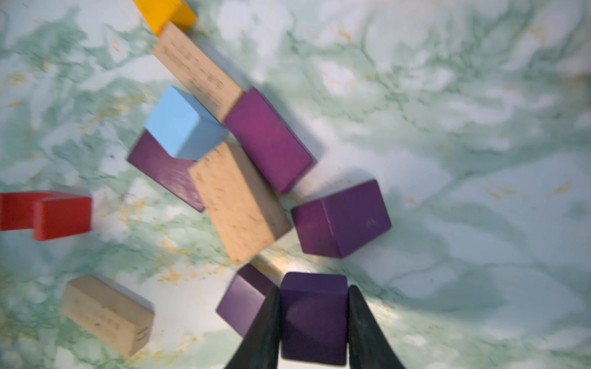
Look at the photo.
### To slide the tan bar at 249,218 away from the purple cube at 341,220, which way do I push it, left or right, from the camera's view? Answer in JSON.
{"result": "left"}

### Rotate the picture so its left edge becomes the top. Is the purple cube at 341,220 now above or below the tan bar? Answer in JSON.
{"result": "below"}

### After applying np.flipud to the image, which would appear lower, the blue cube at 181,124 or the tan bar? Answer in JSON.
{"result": "the blue cube"}

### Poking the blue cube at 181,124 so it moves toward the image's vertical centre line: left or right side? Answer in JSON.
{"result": "left"}

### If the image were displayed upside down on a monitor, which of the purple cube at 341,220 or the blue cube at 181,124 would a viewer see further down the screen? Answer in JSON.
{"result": "the blue cube"}

